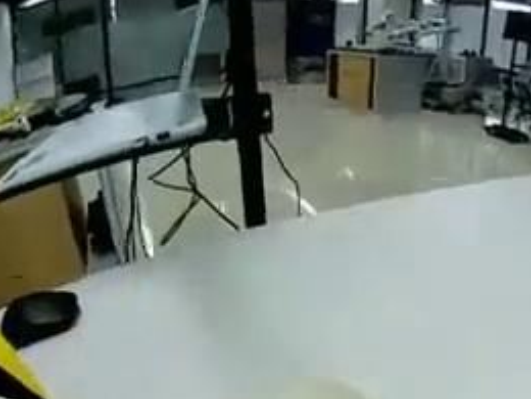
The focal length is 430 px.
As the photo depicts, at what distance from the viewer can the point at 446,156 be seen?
3.146 m

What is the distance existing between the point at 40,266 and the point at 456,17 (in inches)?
220.26

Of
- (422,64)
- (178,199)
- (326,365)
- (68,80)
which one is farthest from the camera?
(68,80)

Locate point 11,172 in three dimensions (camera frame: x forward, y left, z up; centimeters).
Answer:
(48.4, 32.7, 5.5)

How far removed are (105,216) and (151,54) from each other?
153.24 inches

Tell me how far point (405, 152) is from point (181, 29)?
139.96 inches

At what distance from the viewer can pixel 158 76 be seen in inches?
212.33

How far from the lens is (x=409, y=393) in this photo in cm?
29.5

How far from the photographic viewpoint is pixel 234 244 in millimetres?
541

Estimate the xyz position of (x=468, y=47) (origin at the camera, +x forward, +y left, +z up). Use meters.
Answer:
(4.989, -2.497, 2.147)

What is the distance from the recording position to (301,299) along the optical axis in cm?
42.3

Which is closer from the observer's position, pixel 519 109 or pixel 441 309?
pixel 441 309

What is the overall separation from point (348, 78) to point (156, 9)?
267.2 cm

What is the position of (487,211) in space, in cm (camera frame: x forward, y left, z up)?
(60.3, -33.9, -0.7)

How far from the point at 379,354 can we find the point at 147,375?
0.203 meters

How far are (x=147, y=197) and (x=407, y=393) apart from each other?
2.600 m

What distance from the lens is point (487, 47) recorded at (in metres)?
4.785

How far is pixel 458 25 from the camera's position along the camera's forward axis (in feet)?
16.678

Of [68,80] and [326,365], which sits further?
[68,80]

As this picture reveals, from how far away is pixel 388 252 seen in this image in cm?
49.9

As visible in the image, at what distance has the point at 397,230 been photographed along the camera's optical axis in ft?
1.816

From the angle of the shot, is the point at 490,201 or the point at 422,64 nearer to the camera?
the point at 490,201

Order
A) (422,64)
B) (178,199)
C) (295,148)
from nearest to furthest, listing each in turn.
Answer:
(178,199) < (295,148) < (422,64)
